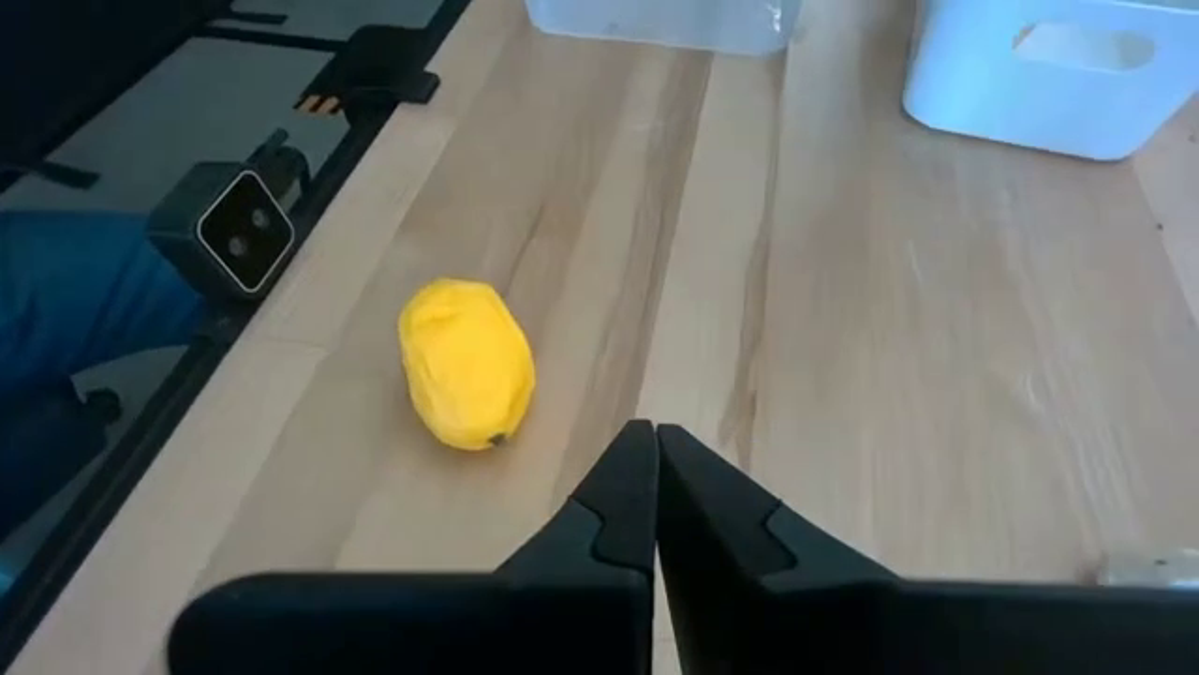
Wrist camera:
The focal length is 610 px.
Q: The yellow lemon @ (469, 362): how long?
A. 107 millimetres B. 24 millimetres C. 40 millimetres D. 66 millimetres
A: D
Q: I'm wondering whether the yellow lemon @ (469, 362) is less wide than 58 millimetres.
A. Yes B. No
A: A
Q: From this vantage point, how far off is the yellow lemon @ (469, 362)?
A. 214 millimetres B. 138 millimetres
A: A
